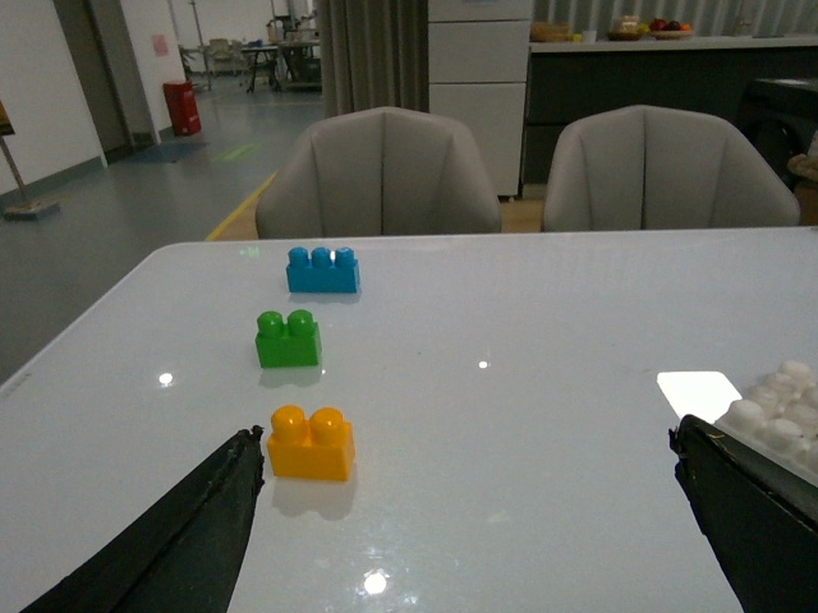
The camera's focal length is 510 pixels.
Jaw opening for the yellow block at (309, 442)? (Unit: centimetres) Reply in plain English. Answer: I'd estimate 6.9cm.
